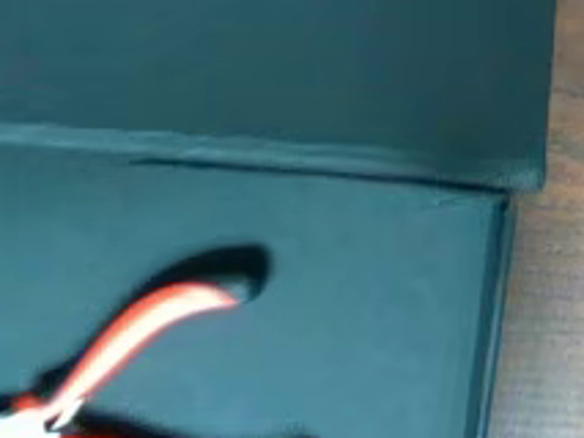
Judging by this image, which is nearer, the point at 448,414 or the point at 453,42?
the point at 453,42

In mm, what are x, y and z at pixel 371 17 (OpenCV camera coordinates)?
(16, -39, 179)

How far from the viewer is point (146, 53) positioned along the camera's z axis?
184 millimetres

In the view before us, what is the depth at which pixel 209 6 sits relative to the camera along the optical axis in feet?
0.609

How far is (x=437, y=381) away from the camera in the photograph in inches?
9.81

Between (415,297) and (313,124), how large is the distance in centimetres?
9.1

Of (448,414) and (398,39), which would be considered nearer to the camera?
(398,39)

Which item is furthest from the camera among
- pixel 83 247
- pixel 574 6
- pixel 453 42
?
pixel 83 247

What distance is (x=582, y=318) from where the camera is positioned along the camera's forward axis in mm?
241

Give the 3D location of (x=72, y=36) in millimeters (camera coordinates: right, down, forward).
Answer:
(-45, -37, 188)

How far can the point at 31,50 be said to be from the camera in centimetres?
18.8

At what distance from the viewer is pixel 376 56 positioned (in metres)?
0.176

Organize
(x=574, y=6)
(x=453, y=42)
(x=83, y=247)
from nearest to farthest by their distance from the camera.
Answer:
(x=453, y=42)
(x=574, y=6)
(x=83, y=247)

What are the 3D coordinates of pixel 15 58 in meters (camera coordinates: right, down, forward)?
(-0.057, -0.033, 0.188)

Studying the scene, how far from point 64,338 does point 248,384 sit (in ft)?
0.190

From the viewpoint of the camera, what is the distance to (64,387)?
0.869ft

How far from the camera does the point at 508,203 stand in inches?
9.28

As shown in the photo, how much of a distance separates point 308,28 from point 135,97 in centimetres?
3.7

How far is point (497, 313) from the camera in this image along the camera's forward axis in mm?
243

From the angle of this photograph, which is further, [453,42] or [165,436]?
[165,436]

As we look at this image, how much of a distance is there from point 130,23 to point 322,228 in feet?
0.290
